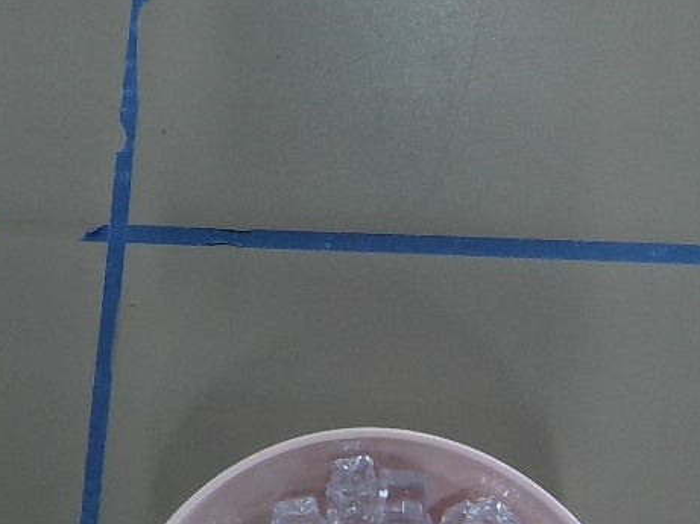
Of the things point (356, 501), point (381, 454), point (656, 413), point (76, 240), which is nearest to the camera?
point (381, 454)

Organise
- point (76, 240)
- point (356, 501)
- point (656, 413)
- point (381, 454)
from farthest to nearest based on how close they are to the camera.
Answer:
point (76, 240)
point (656, 413)
point (356, 501)
point (381, 454)

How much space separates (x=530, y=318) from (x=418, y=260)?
0.065 meters

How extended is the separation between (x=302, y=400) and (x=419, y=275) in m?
0.089

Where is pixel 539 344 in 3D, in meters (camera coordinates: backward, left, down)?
(-0.361, -0.097, 0.042)

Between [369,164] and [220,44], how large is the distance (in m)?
0.108

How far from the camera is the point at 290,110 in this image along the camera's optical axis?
385 mm

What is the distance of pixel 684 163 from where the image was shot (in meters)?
0.373

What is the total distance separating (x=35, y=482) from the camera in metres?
0.359

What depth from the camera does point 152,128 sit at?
1.267 ft

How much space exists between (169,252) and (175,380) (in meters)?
0.068

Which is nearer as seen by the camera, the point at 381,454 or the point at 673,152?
the point at 381,454

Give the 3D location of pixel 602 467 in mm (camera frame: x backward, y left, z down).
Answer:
(-351, -125, 102)

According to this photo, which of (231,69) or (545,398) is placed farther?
(231,69)

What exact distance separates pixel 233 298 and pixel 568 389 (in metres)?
0.179

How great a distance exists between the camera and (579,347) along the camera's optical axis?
14.20 inches

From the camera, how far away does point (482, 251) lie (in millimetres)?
370

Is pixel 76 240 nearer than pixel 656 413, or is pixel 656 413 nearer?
pixel 656 413

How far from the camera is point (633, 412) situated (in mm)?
355

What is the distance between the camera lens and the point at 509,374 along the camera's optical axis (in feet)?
1.180

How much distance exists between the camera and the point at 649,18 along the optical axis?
0.385 metres

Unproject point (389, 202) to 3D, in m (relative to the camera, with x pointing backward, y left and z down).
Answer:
(-0.375, -0.021, -0.031)

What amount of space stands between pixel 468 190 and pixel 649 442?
15.6 centimetres
